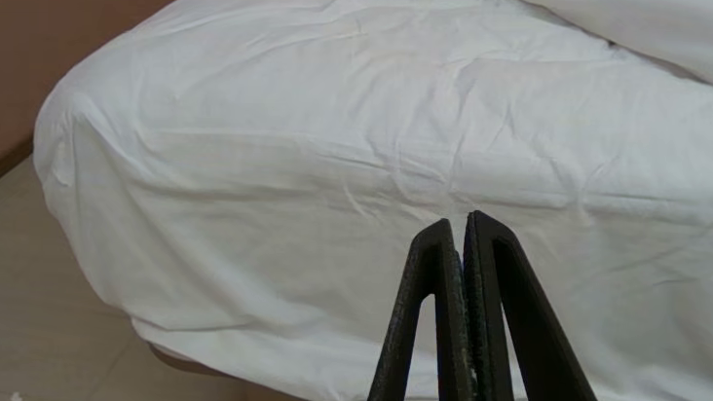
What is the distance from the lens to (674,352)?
523 millimetres

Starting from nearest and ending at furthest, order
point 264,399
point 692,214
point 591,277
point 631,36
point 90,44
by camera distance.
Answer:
point 692,214 < point 591,277 < point 631,36 < point 264,399 < point 90,44

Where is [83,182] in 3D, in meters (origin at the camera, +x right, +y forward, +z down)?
(-0.247, 0.603, -0.015)

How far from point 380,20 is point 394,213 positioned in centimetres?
26.3

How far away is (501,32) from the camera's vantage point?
2.224ft

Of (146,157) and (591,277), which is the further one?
(146,157)

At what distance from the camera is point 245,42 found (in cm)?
64.1

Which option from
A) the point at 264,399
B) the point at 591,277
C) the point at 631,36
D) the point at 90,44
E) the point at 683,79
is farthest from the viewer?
the point at 90,44

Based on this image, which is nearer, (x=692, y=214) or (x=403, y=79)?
(x=692, y=214)

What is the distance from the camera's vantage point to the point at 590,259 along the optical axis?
1.650 ft

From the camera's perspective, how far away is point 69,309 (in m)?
1.151

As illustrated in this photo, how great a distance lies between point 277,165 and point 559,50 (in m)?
0.309

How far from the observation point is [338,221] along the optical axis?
54.8 centimetres

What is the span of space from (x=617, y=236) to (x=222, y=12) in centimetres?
46.8

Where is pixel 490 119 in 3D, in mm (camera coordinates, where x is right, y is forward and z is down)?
(111, 526, -66)

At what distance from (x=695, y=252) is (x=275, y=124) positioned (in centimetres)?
35.4

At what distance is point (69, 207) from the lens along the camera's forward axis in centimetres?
62.4

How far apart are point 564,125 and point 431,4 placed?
31.0 centimetres

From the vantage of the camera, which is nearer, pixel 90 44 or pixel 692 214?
pixel 692 214

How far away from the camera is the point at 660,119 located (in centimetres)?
50.8

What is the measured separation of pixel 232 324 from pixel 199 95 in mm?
216

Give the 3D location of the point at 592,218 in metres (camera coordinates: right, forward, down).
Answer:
(0.186, 0.489, 0.014)

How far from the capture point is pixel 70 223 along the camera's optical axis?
632mm
